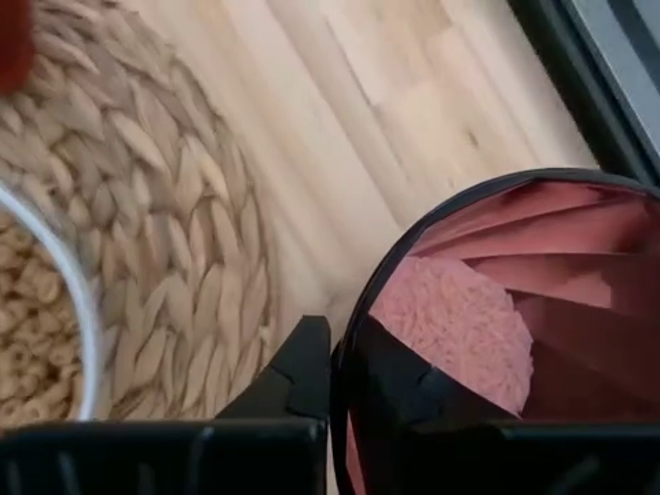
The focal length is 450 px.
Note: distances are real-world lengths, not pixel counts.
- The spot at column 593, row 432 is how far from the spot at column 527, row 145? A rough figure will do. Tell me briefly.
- About 278 mm.
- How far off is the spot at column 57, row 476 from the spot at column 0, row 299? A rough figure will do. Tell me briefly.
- 177 mm or so.
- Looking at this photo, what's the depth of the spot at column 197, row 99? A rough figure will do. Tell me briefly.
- Roughly 239 mm.
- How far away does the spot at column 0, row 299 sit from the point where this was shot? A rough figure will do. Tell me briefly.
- Roughly 172 mm from the viewpoint.
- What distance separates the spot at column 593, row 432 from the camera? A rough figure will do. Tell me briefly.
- It's 37 mm away.
